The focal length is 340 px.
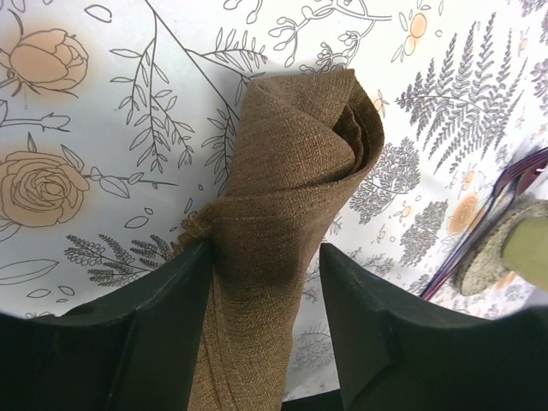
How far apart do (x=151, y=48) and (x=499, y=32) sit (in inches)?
8.71

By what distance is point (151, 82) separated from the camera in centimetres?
11.2

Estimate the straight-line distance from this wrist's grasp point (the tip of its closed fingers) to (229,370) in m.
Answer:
0.06

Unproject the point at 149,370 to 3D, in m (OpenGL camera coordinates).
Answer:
(-0.027, -0.037, -0.076)

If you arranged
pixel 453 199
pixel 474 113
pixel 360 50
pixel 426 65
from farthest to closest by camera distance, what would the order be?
pixel 453 199, pixel 474 113, pixel 426 65, pixel 360 50

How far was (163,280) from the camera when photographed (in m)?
0.10

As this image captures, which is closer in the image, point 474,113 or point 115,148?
point 115,148

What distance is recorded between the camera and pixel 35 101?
97mm

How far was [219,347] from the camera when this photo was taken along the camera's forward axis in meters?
0.16

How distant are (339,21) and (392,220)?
0.462 ft

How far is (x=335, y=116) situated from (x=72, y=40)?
0.308 feet

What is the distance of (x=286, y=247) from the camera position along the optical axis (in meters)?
0.13

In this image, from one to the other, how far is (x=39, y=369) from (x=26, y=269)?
0.09 meters

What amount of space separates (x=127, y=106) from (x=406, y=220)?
0.21 m

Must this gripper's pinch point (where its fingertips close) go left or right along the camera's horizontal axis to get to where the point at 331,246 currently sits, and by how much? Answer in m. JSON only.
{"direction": "right", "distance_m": 0.028}

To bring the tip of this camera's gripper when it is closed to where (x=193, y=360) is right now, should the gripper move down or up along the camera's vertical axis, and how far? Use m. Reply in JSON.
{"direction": "down", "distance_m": 0.036}

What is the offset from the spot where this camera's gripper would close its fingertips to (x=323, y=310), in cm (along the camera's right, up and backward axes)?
(4.1, -5.4, -8.7)

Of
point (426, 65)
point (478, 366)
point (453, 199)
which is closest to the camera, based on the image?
point (478, 366)

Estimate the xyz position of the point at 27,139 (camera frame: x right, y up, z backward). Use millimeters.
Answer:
(-72, 21, -99)

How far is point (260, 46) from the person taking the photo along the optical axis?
0.13 m

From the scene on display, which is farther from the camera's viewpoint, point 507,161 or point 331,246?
point 507,161

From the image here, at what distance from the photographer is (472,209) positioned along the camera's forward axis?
307 mm

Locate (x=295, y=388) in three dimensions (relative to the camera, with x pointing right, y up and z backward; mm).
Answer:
(23, -142, -264)

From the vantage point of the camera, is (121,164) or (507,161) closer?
(121,164)

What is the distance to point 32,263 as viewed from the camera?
0.12 metres

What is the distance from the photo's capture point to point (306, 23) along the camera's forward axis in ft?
0.44

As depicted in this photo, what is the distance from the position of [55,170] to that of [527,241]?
1.451 ft
